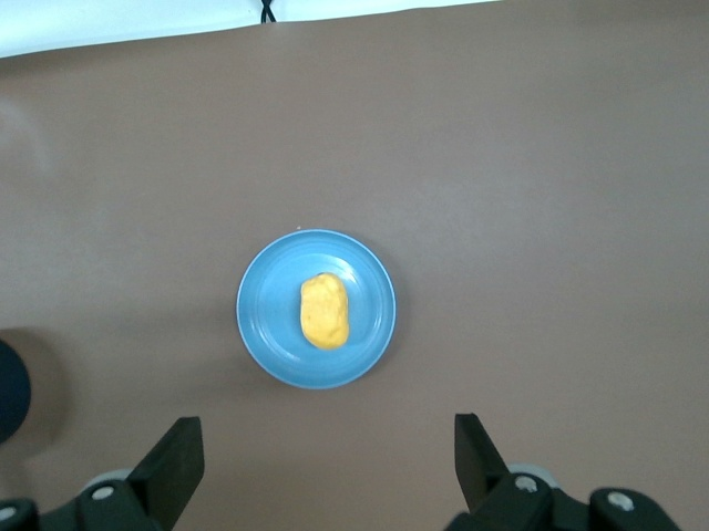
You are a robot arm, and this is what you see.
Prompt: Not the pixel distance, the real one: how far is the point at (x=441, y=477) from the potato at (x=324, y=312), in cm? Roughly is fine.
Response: 27 centimeters

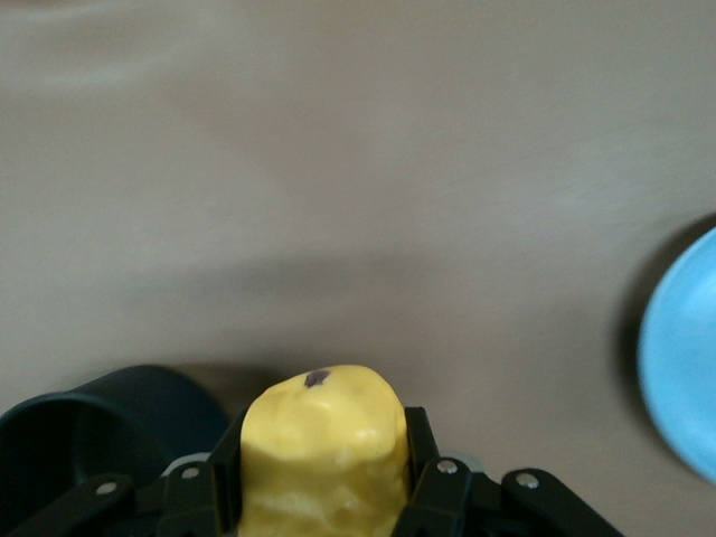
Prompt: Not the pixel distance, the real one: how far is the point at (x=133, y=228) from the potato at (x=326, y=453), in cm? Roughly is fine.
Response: 30 centimeters

